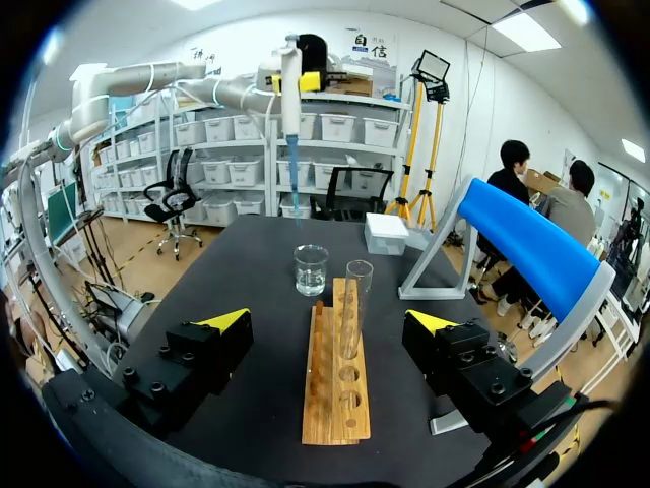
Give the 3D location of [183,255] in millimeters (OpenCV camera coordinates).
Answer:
(-1377, 164, 1683)

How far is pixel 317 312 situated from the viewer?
0.333m

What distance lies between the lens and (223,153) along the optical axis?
2.097m

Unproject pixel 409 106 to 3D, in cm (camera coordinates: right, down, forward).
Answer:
(65.8, -107.8, 142.4)

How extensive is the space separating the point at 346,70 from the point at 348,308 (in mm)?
1919

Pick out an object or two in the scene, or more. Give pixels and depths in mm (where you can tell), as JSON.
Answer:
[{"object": "wooden rack", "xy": [337, 390], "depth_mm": 174}, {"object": "clear test tube", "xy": [355, 303]}, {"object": "white tip box", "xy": [386, 232], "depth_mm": 542}, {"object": "glass beaker", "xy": [312, 268]}]

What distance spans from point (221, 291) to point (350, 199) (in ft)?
4.448

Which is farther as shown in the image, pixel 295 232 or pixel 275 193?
pixel 275 193

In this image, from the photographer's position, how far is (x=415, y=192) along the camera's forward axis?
224.9 centimetres

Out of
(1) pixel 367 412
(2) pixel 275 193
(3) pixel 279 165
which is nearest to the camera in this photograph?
(1) pixel 367 412

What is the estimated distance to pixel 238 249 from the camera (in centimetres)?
53.4

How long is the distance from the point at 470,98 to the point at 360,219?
2.066m

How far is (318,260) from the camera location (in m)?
0.413

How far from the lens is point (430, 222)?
7.764 ft

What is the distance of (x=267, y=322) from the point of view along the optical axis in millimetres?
343

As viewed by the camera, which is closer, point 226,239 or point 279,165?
point 226,239

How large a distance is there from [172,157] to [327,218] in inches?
65.94

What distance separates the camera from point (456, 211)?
0.317 meters
